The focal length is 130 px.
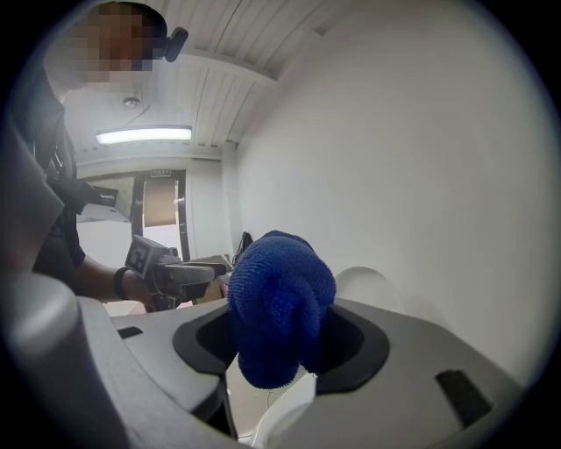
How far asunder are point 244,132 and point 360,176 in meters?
1.938

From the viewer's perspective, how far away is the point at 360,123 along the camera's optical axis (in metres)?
0.469

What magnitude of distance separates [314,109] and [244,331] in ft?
3.352

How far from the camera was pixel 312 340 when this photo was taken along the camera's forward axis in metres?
0.066

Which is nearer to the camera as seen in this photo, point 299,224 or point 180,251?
point 299,224

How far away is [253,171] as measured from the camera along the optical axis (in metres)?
1.390

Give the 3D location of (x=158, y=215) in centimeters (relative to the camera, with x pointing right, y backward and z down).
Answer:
(-205.3, -172.8, -15.0)

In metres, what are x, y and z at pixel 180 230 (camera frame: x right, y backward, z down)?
(-1.608, -1.798, 0.094)

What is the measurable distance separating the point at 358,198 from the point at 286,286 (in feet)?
1.896

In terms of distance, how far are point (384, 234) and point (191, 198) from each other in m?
2.288

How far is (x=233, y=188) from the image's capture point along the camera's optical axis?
186.9 cm

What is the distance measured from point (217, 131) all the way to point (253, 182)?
3.667ft

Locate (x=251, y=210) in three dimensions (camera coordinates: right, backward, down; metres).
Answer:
(-0.352, -1.500, -0.154)

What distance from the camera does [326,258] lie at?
677 mm

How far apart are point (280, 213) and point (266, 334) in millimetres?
957

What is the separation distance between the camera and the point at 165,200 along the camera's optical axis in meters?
1.780

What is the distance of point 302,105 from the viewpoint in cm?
73.7

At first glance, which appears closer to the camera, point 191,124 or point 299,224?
point 299,224

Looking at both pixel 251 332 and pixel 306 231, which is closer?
pixel 251 332

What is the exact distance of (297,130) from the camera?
0.803m

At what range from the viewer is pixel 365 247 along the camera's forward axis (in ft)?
1.650

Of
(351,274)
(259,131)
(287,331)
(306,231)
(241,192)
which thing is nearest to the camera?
(287,331)

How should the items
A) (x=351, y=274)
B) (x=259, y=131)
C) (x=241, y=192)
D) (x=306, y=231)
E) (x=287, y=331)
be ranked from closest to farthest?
(x=287, y=331) < (x=351, y=274) < (x=306, y=231) < (x=259, y=131) < (x=241, y=192)
